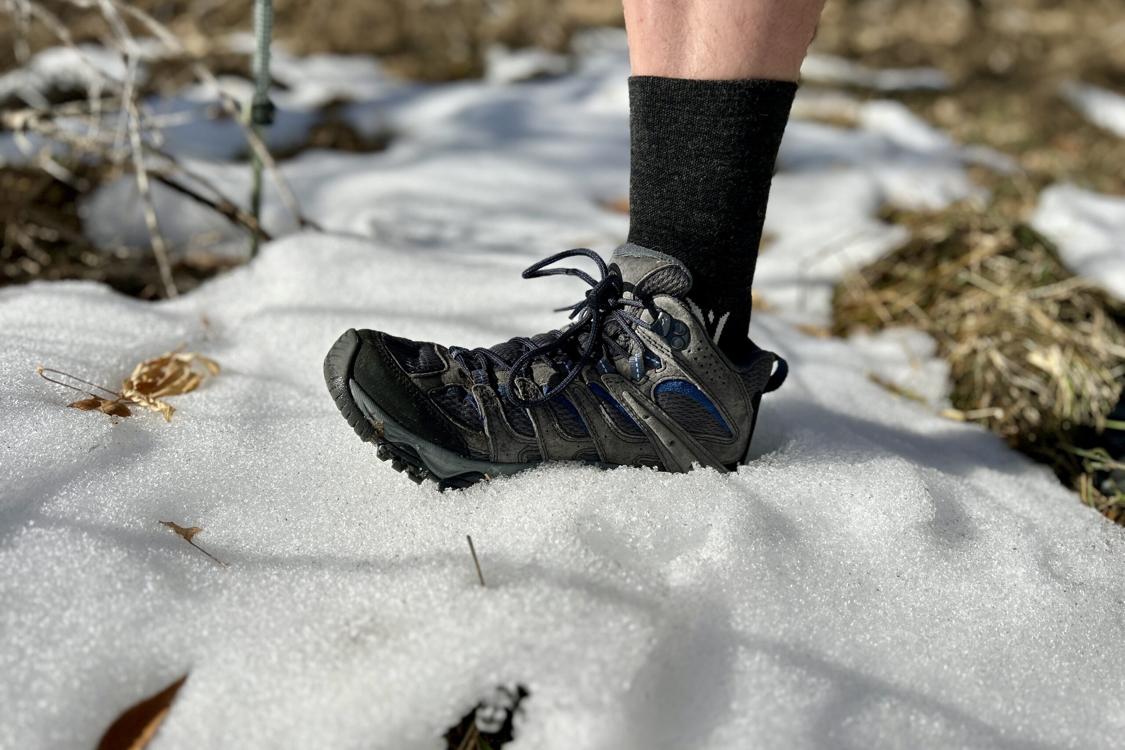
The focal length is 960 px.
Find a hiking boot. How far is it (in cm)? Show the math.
Pixel: (560, 386)
Edges: (338, 406), (783, 362)
Apparent size = sqrt((783 - 338)^2 + (406 - 362)^2) = 447 px
Actual size ≈ 30.3 cm
Distance = focal length * actual size / apparent size = 960 * 30.3 / 447 = 65.1 cm
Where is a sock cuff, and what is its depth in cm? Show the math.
Pixel: (710, 93)
Edges: (629, 91), (796, 96)
Apparent size = sqrt((796 - 629)^2 + (96 - 91)^2) = 167 px
Actual size ≈ 10.7 cm
Distance = focal length * actual size / apparent size = 960 * 10.7 / 167 = 61.5 cm
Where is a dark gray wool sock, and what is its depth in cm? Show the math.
Pixel: (705, 186)
Edges: (699, 82), (732, 359)
Apparent size = sqrt((732 - 699)^2 + (359 - 82)^2) = 279 px
Actual size ≈ 18.5 cm
Distance = focal length * actual size / apparent size = 960 * 18.5 / 279 = 63.7 cm
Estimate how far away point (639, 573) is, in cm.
57.3
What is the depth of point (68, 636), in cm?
51.2
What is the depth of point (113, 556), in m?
0.554
